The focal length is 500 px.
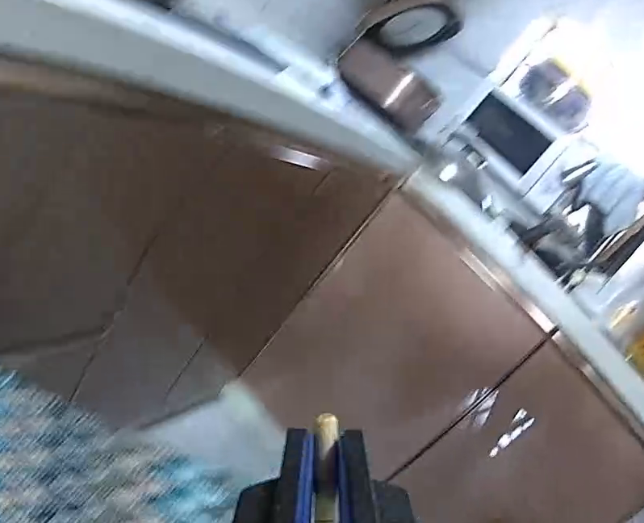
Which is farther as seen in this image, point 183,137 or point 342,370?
point 342,370

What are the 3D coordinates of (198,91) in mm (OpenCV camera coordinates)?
(-113, -158, 429)

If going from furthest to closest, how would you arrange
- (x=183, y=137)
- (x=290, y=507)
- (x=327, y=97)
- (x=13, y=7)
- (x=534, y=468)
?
(x=534, y=468) → (x=327, y=97) → (x=183, y=137) → (x=13, y=7) → (x=290, y=507)

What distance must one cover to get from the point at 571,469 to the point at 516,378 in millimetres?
246

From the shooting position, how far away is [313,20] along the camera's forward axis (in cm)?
131.3

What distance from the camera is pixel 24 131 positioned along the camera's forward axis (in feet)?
1.058

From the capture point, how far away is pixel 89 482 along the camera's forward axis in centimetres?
38.5

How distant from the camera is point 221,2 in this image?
1.042 meters

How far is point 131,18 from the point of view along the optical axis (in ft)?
1.080

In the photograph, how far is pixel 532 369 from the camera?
94.3 centimetres

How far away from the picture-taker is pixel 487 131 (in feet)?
4.811

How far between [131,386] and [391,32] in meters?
1.227

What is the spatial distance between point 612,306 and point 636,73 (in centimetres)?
76.6

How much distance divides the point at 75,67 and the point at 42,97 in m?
0.033

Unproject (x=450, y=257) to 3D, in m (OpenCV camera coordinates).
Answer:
(0.268, -0.010, 1.012)

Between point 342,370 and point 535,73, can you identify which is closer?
point 342,370

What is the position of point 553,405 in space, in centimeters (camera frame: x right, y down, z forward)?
(48.5, 29.2, 92.3)

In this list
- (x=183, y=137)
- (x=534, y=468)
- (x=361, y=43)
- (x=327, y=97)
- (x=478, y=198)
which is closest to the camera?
(x=183, y=137)

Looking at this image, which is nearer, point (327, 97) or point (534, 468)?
point (327, 97)

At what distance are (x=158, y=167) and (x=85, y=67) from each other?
169mm

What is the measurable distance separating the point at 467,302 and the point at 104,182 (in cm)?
77.7

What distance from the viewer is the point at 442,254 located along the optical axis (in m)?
1.019

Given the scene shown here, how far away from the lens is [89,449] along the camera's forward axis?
1.348 feet
